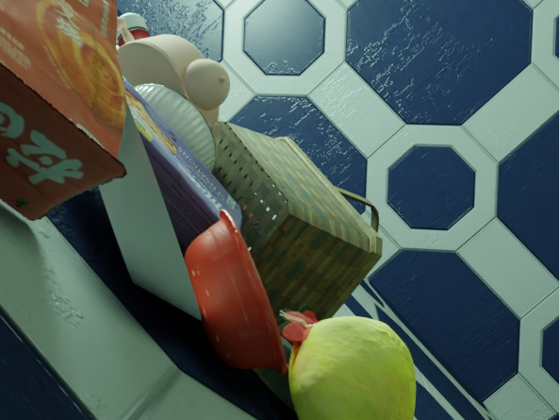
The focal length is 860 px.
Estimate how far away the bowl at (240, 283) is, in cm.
64.8
